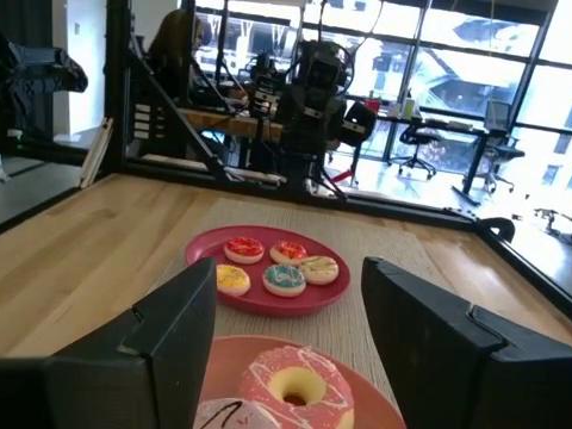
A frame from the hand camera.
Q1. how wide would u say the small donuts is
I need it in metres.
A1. 0.047 metres

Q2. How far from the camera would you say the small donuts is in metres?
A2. 0.441 metres

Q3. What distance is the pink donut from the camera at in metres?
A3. 0.277 metres

